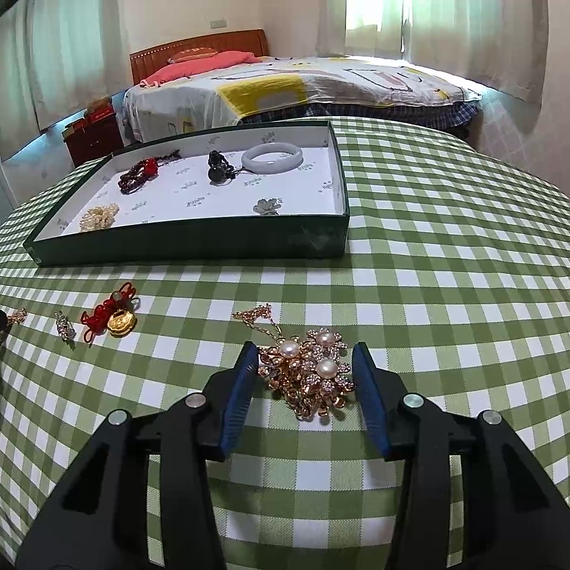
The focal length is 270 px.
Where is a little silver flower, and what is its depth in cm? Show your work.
Pixel: (268, 206)
Opposite edges: (253, 206), (280, 206)
Apparent size = 280 - 253 = 27 px
True size ≈ 2.1 cm
Depth = focal length · true size / apparent size = 270 · 2.1 / 27 = 21.0 cm
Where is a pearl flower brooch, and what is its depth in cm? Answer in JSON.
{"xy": [311, 373], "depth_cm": 11.7}
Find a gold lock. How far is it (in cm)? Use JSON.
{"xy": [114, 318], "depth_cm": 14.1}
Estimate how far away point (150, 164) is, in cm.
27.1
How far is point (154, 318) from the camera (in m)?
0.149
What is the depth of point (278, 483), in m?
0.092
